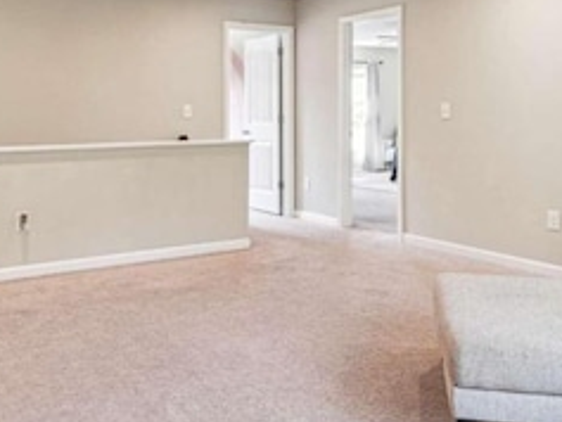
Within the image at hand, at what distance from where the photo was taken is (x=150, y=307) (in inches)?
157

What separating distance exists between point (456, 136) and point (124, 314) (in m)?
2.95

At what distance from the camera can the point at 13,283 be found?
14.7 ft

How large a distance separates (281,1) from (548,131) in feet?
10.9

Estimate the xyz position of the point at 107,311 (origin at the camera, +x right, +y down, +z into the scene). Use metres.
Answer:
(-1.00, 0.56, 3.89)

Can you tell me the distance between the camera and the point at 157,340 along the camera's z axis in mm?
3448

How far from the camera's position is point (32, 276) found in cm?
461

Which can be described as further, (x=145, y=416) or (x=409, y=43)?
(x=409, y=43)

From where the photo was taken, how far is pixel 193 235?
5.28m

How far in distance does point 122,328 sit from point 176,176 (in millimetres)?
1762

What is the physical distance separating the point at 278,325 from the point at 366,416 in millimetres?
1094

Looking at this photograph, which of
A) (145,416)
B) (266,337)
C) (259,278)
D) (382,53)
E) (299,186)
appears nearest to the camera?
(145,416)

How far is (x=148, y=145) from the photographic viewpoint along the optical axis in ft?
16.3

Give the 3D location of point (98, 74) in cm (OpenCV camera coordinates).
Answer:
(-167, -126, 583)

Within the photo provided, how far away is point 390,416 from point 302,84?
474cm

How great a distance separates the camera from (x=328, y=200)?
6719 millimetres

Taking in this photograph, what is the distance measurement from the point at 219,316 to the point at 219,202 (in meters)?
1.68

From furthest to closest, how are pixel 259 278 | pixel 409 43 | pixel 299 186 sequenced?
pixel 299 186 > pixel 409 43 > pixel 259 278

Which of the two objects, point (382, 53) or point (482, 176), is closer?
point (482, 176)

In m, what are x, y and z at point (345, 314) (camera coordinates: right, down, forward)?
(0.36, 0.56, 3.89)

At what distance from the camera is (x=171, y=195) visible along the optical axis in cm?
513

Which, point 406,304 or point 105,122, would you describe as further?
point 105,122

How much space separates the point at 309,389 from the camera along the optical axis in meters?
2.88
